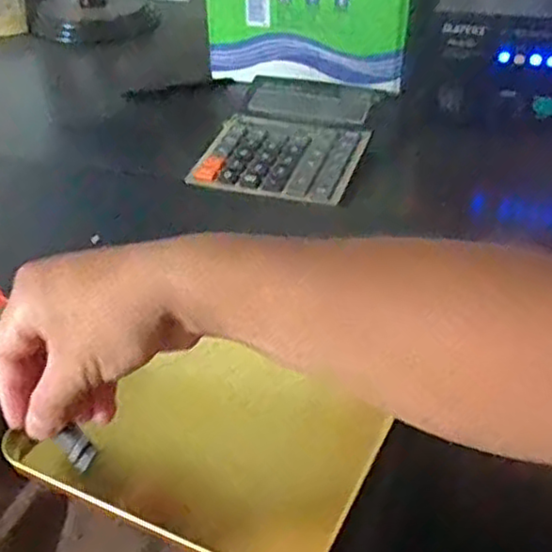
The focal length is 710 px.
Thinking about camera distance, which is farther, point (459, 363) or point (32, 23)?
point (32, 23)

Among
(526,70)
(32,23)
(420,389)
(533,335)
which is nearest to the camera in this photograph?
(533,335)

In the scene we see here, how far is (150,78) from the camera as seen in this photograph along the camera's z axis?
119.9 cm

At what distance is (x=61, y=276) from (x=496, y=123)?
0.567 meters

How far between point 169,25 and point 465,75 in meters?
0.589

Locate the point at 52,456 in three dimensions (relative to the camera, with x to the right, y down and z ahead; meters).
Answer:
(-0.132, 0.106, 0.413)

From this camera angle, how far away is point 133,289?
13.39 inches

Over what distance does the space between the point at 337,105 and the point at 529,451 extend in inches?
20.85

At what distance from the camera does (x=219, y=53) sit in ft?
2.930

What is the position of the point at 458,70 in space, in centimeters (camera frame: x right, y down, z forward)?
(19.1, -21.4, 75.3)

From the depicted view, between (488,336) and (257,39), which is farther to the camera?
(257,39)

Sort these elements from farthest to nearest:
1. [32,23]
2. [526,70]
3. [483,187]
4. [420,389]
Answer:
[32,23] → [483,187] → [526,70] → [420,389]

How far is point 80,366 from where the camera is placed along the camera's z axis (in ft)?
1.142

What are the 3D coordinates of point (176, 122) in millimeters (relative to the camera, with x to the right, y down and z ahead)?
(-129, -198, 922)

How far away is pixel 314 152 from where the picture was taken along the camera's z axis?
2.331ft

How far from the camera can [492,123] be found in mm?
772

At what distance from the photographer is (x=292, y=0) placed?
83.1 centimetres

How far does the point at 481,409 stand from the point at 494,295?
0.052 m

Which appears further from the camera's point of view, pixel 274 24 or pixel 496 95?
pixel 274 24

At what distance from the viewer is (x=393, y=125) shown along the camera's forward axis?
0.788 m

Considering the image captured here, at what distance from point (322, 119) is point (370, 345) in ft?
1.599

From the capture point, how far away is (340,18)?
825mm

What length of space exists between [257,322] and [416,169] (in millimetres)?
514
